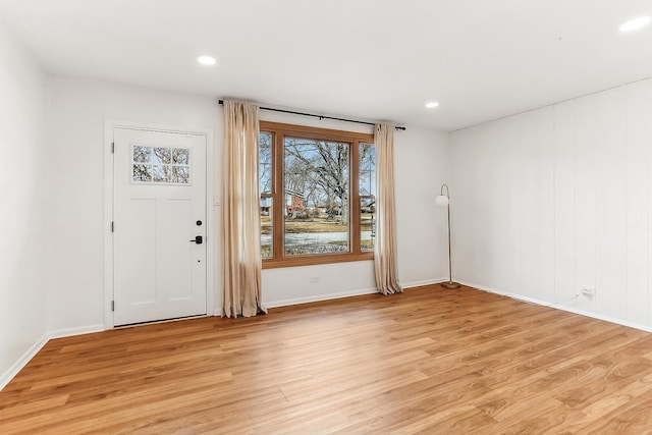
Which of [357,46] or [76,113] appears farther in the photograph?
[76,113]

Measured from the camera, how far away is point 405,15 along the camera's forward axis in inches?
90.5

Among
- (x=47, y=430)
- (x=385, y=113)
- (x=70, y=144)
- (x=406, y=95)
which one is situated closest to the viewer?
(x=47, y=430)

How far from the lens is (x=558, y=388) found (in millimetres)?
2260

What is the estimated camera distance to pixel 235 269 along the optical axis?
12.8ft

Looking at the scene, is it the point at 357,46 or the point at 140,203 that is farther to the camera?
the point at 140,203

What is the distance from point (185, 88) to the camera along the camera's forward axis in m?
3.58

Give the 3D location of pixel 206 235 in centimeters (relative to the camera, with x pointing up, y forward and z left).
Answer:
(-22, 386, 142)

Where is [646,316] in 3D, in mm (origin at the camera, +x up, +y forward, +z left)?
(-1027, 3383, -3331)

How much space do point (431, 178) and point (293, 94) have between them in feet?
9.39

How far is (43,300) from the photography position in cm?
312

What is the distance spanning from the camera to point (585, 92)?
3.75 m

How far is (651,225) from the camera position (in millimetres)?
3350

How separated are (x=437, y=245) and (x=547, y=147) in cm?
217

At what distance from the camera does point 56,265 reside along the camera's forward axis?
3244 millimetres

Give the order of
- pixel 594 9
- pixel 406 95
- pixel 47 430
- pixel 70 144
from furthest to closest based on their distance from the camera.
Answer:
pixel 406 95
pixel 70 144
pixel 594 9
pixel 47 430

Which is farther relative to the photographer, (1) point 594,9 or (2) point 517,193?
(2) point 517,193

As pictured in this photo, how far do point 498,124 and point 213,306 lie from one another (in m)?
4.74

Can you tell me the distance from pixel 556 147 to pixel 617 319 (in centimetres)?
211

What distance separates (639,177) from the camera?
135 inches

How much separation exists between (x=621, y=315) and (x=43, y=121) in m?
6.28

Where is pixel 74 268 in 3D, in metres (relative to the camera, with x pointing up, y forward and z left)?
(-0.52, 3.31, 2.56)

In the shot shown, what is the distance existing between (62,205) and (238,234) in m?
1.76
